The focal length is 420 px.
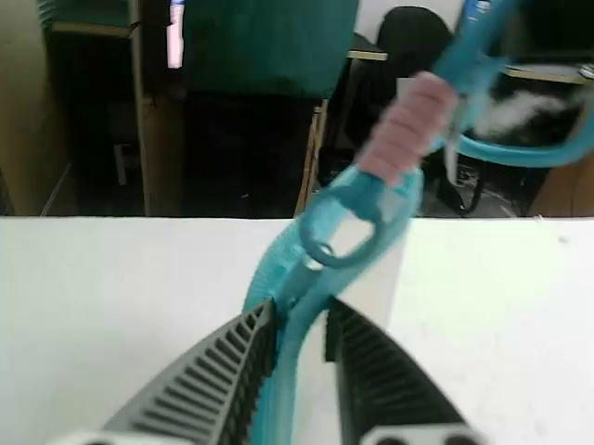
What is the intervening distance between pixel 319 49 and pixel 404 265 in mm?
615

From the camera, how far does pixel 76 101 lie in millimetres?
1546

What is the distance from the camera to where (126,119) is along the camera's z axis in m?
1.63

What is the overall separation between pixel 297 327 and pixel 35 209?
53.33 inches

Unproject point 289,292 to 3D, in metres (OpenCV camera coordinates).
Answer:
(-0.003, 0.023, 0.143)

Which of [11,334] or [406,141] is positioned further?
[11,334]

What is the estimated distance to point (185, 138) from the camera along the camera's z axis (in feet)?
3.37

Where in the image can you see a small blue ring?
(323, 255)

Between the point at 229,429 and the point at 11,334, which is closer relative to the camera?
the point at 229,429

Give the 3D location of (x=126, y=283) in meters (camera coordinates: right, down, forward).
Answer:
(-0.167, 0.059, 0.413)

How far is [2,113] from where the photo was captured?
1.04 metres

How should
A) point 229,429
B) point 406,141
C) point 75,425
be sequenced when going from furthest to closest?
point 75,425 > point 406,141 > point 229,429

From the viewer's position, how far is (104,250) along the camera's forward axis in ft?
1.48

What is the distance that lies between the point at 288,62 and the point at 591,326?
0.74 metres

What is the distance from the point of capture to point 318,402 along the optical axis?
1.064ft

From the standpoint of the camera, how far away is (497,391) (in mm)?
348

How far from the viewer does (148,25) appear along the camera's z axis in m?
0.97

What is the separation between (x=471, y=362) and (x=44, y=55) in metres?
1.44
